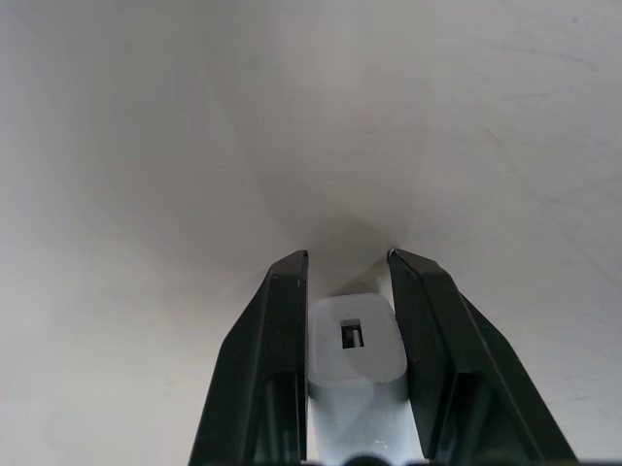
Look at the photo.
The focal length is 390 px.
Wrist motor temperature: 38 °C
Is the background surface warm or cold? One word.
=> Unknown
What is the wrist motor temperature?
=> 38 °C
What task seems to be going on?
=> The robot seems to be grasping a small white object.
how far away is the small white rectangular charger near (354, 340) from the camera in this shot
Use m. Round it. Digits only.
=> 0.09
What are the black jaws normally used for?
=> Gripping and holding things
